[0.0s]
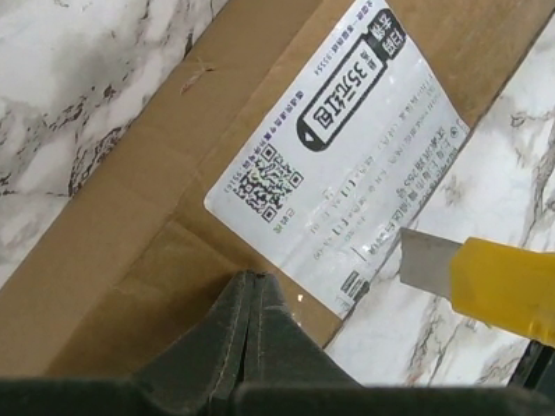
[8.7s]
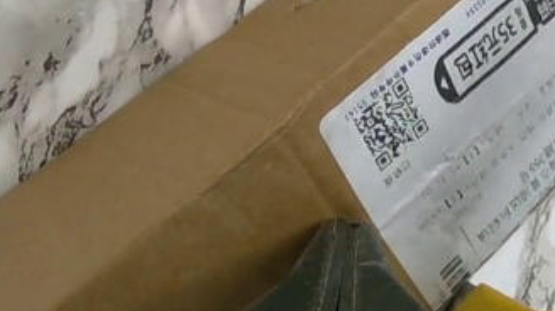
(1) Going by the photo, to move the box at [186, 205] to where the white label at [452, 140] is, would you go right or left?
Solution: Right.
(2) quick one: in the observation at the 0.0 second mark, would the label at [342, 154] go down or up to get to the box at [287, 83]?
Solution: Up.
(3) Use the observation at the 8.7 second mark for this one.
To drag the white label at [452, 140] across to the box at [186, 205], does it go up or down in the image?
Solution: Down.
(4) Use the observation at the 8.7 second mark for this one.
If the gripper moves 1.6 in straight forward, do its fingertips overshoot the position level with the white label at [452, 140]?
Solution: Yes.
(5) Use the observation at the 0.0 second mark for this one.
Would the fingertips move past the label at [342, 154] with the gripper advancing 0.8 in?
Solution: No.
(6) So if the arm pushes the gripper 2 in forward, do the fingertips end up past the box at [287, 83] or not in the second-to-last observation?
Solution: Yes.
